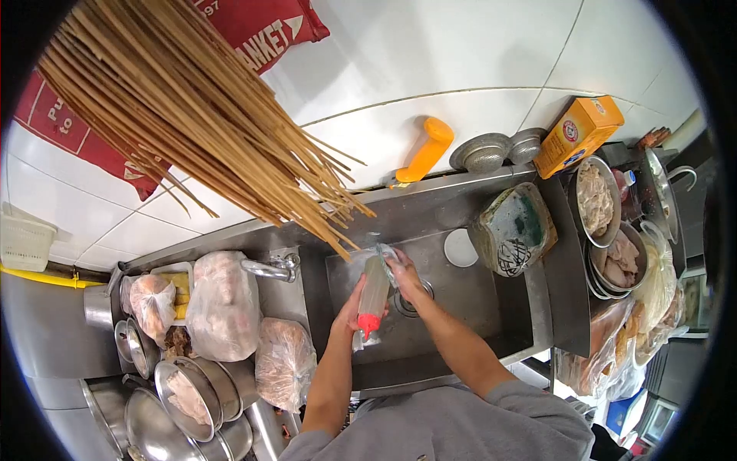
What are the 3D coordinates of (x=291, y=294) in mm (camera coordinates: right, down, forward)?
(-154, 141, 512)

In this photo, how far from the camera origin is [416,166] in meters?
0.31

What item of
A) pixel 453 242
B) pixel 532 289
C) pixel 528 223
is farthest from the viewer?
pixel 453 242

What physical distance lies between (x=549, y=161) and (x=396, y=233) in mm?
428

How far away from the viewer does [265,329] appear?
46.3 centimetres

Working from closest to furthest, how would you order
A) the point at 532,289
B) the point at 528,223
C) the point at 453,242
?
the point at 528,223, the point at 532,289, the point at 453,242

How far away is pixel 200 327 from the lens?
1.217 ft

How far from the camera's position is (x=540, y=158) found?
0.31 m

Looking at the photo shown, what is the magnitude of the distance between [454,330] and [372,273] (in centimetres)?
22.9

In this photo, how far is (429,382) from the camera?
16.85 inches

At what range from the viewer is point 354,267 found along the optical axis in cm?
69.7

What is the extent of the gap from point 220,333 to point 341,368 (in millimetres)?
249

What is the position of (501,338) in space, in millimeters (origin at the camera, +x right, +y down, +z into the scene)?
(421, 314, 558)

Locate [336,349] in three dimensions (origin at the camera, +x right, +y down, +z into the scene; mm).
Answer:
(-49, 246, 458)

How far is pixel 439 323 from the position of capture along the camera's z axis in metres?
0.42

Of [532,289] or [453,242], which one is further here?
[453,242]

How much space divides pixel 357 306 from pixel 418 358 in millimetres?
270

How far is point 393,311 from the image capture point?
0.66 metres

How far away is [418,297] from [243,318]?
14.46 inches

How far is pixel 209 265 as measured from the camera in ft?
1.48

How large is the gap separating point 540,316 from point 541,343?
0.07m
